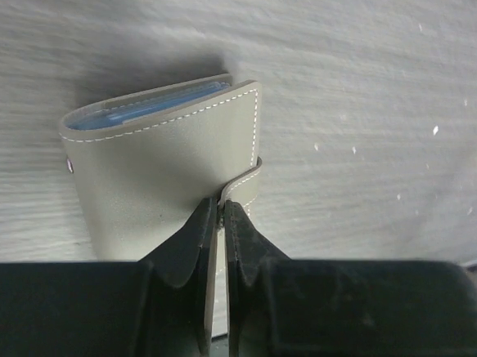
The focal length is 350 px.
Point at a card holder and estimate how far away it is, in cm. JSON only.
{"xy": [168, 153], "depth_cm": 12.9}
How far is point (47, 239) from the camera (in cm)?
15.8
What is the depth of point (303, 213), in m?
0.24
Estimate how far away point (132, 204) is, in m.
0.14
